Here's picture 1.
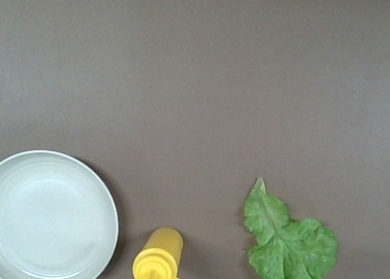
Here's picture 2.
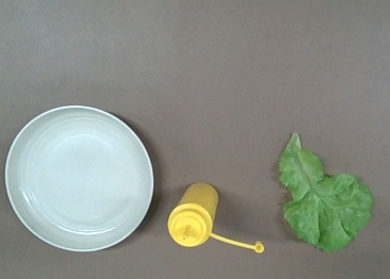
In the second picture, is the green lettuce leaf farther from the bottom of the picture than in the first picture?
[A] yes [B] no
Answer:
A
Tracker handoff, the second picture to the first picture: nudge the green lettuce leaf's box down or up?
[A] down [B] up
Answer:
A
